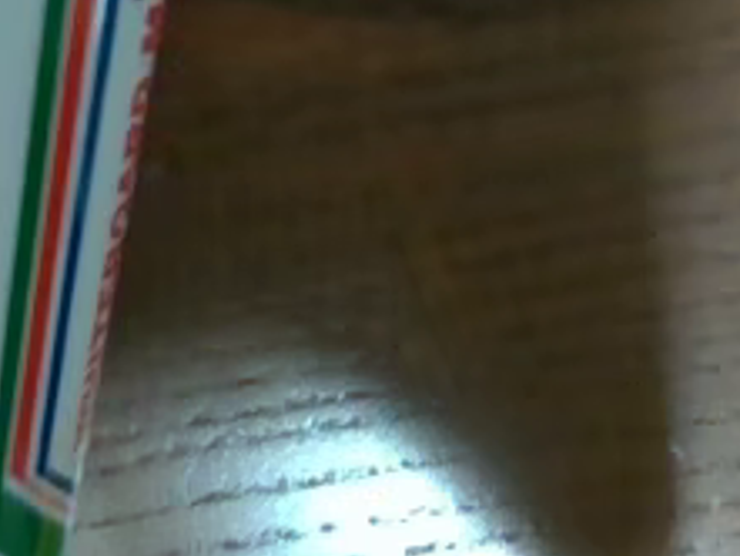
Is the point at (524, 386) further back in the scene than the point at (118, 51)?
Yes

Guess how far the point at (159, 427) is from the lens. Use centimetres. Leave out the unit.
9.3

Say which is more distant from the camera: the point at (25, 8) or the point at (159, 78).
point at (159, 78)

